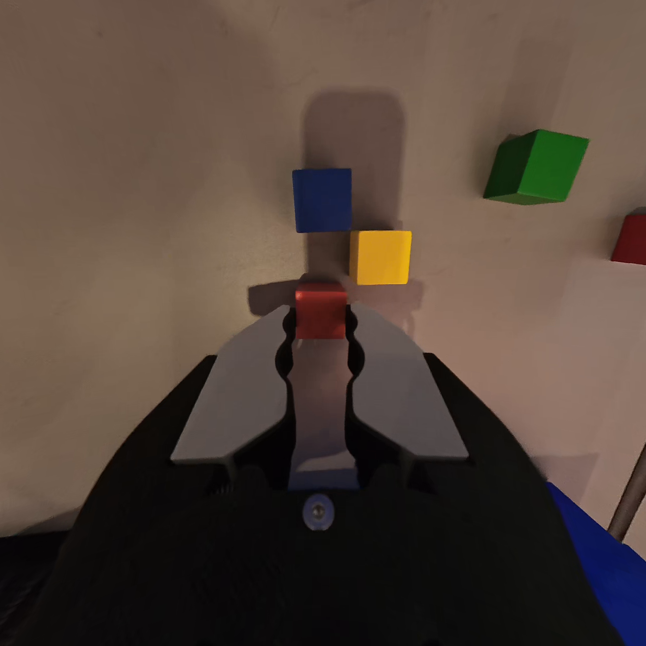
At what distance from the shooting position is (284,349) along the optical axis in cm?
10.1

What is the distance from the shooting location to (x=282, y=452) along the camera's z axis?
7.5 cm

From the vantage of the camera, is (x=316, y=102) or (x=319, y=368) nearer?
(x=316, y=102)

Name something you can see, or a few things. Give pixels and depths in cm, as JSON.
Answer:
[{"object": "red cube", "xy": [320, 311], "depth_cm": 13.3}]

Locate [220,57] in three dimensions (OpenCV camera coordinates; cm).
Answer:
(-4.5, -11.7, 11.9)

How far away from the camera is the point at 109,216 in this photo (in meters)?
0.14

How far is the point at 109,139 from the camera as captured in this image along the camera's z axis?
126mm

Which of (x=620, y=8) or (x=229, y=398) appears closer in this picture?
(x=229, y=398)

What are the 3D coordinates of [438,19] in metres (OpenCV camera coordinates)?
(0.051, -0.134, 0.120)

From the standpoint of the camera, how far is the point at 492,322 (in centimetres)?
17.1

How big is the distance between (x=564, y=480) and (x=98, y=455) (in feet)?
1.17

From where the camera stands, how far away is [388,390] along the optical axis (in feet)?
0.27

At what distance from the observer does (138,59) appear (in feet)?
0.39

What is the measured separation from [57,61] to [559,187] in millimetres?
226

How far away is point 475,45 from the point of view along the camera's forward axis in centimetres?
12.4

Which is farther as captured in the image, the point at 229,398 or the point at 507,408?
the point at 507,408

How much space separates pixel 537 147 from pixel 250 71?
0.13 meters

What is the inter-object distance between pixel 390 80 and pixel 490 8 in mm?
50
